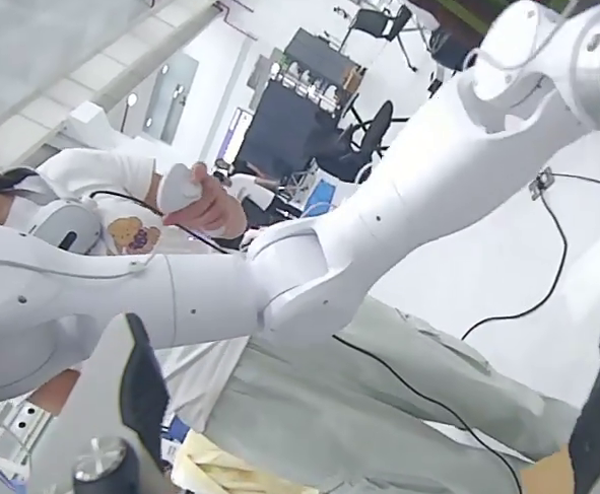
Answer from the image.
Can you tell me which is farther away, the spot at (504, 238) or the spot at (388, 126)? Answer in a sentence. Of the two, the spot at (504, 238) and the spot at (388, 126), the farther is the spot at (388, 126).
Find the real distance, not the image one, between the spot at (480, 491) and the spot at (337, 152). Answer in a sentence. Measured point to point, the spot at (480, 491) and the spot at (337, 152) are 9.9 ft apart.
Estimate the distance from the camera to the spot at (509, 420). Answer in a sentence. From the look of it, the spot at (509, 420) is 2.6 ft from the camera.
Guess how far the spot at (111, 81) is from the lens. Answer in a sentence. Looking through the camera, the spot at (111, 81) is about 16.4 ft away.
